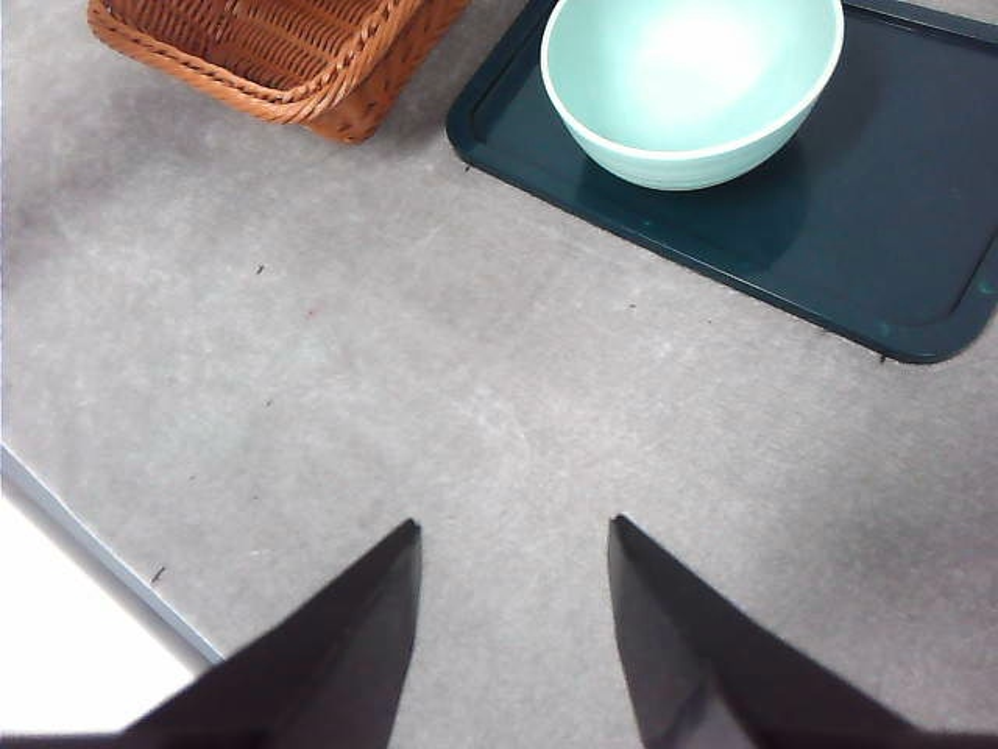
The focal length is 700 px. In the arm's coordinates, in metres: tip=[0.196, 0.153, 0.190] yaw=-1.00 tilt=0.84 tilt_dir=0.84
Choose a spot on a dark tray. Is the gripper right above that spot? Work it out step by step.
Dark tray: pixel (864, 233)
Spot straight below the gripper: (633, 627)
Gap right in the picture ≈ 0.108 m
Gap up in the picture ≈ 0.155 m
Picture right, in the arm's axes = (cos(yaw), sin(yaw)) = (cos(-1.00), sin(-1.00)) = (0.540, -0.841)
Picture up, in the arm's axes = (-sin(yaw), cos(yaw)) = (0.841, 0.540)
Move = gap right × picture right + gap up × picture up = 0.108 × (0.540, -0.841) + 0.155 × (0.841, 0.540) = (0.189, -0.007) m
Target = tip + move = (0.196, 0.153) + (0.189, -0.007) = (0.385, 0.146) m
Length of the move = √(0.189² + (-0.007)²) = 0.189 m
Lined up (within 0.02 m)? 0.189 ≥ 0.02, so no
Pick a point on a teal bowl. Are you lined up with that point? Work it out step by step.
Teal bowl: pixel (680, 92)
Spot straight below the gripper: (633, 627)
Gap right in the picture ≈ 0.041 m
Gap up in the picture ≈ 0.240 m
Picture right, in the arm's axes = (cos(yaw), sin(yaw)) = (cos(-1.00), sin(-1.00)) = (0.540, -0.841)
Picture up, in the arm's axes = (-sin(yaw), cos(yaw)) = (0.841, 0.540)
Move = gap right × picture right + gap up × picture up = 0.041 × (0.540, -0.841) + 0.240 × (0.841, 0.540) = (0.224, 0.095) m
Target = tip + move = (0.196, 0.153) + (0.224, 0.095) = (0.420, 0.248) m
Length of the move = √(0.224² + 0.095²) = 0.243 m
Lined up (within 0.02 m)? 0.243 ≥ 0.02, so no
